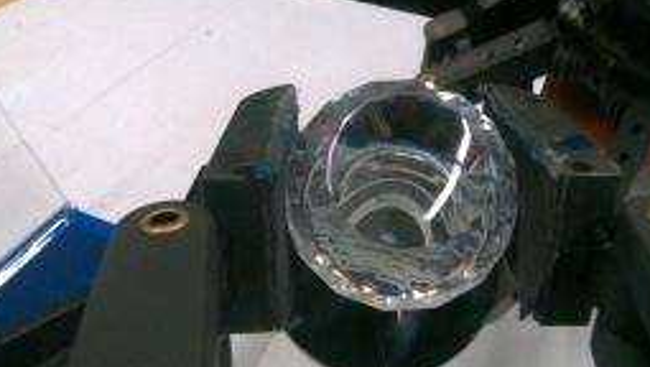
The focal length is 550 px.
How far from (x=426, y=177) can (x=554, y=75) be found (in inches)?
4.61

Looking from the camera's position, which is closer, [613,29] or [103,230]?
[613,29]

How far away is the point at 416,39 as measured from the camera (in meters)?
0.47

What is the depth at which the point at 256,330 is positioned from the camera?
0.293 ft

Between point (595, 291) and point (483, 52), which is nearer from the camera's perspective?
point (595, 291)

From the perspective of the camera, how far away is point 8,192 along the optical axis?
30.6cm

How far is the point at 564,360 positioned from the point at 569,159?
0.655 feet

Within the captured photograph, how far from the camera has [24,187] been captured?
309mm

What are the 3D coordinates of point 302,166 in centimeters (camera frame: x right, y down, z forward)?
(-0.4, -0.3, 9.4)

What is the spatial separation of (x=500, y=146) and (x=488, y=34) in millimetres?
115

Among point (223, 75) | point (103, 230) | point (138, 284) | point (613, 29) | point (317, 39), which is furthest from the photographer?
point (317, 39)

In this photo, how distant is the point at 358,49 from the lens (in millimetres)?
448

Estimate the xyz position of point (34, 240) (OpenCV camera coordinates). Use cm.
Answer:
(-13.2, 2.6, 26.1)

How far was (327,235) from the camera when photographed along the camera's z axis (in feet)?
0.30

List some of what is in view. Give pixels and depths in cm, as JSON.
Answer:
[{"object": "black cap", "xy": [388, 332], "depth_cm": 10.0}]

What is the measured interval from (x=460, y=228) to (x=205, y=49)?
37.8cm

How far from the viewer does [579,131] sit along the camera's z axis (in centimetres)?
9.0

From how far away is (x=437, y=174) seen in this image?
95 millimetres
